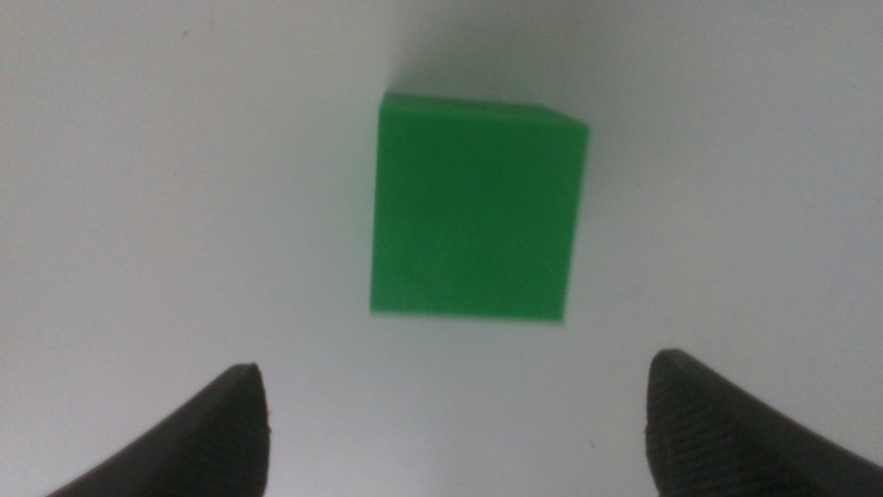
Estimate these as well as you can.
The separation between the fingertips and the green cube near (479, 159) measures 5.5 cm.
